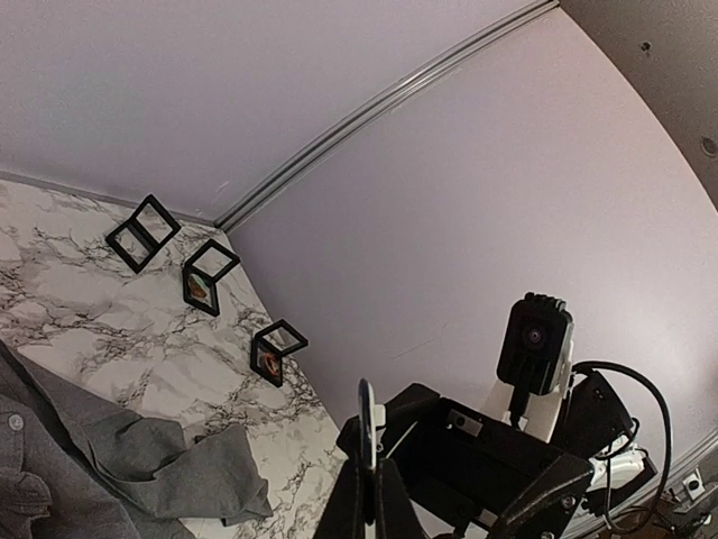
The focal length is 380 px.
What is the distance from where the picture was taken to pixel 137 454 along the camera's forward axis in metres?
0.290

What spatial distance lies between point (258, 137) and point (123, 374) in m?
0.472

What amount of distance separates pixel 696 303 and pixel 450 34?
755mm

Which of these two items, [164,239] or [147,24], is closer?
[147,24]

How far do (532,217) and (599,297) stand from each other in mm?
205

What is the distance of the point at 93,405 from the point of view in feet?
0.893

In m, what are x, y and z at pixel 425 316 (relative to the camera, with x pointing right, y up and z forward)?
(0.114, -0.075, 0.718)

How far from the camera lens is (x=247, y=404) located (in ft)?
1.701

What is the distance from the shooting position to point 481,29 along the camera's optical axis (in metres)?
0.691

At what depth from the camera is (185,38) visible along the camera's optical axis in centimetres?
36.8

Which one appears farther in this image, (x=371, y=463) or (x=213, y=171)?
(x=213, y=171)

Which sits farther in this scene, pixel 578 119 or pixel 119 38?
pixel 578 119

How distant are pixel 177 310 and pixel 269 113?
362mm

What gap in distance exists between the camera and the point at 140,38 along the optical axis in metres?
0.325

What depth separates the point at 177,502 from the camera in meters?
0.283

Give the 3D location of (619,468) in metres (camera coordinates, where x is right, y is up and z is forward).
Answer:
(0.302, -0.228, 0.341)

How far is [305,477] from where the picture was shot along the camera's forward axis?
520 millimetres

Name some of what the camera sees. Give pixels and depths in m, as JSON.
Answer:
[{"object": "brooch", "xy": [367, 421], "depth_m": 0.091}]
